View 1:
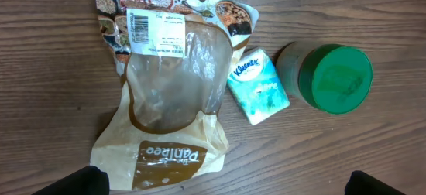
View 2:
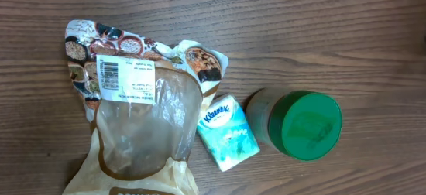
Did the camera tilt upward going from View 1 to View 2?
yes
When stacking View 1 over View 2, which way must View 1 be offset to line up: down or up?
down
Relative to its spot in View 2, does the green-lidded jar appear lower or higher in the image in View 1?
higher
